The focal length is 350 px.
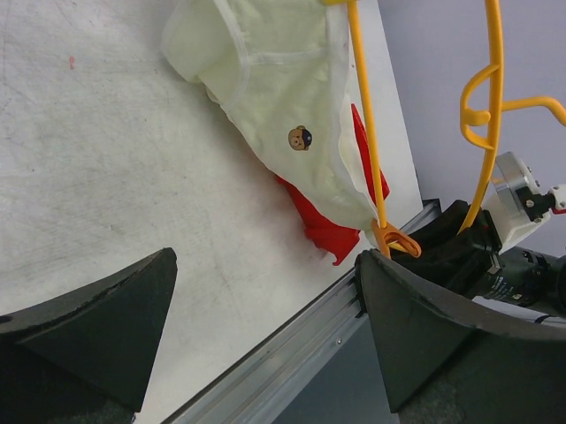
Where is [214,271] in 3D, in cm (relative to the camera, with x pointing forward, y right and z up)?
(37.0, -7.1, -5.9)

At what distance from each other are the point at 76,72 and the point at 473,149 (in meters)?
0.746

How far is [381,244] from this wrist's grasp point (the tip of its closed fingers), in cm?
20.1

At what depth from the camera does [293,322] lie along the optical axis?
451 millimetres

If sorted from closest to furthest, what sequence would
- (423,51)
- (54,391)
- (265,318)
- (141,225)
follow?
(54,391)
(141,225)
(265,318)
(423,51)

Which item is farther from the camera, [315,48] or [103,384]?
[315,48]

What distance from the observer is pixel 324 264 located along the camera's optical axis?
19.93 inches

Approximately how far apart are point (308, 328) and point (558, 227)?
1.911ft

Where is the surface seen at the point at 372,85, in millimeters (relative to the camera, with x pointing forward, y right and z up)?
(664, 176, 251)

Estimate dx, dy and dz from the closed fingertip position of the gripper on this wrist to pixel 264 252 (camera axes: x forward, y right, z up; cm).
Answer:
(27.6, -1.5, -2.7)

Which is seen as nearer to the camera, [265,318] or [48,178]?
[48,178]

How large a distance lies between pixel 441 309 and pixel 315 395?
44.4cm

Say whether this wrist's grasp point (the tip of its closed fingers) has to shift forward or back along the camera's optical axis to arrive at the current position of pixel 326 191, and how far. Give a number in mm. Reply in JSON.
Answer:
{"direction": "forward", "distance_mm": 178}

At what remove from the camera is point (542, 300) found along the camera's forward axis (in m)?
0.321

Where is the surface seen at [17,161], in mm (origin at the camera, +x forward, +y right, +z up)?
(254, -195, 41)

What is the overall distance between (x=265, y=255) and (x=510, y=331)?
36.8cm

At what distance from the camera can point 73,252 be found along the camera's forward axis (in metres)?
0.275

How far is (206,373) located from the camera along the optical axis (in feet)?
1.151

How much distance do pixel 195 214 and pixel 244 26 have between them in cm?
18.1

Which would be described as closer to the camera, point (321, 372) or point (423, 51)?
point (321, 372)

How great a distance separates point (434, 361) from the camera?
79mm

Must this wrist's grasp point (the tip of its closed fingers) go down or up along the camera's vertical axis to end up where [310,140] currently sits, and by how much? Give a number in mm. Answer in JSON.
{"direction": "up", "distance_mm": 85}

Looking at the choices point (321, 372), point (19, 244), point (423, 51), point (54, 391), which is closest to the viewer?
point (54, 391)

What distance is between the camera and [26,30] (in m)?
0.265

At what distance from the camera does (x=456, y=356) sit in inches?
2.70

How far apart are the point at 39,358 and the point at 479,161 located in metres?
0.842

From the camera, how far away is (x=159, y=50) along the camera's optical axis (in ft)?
1.133
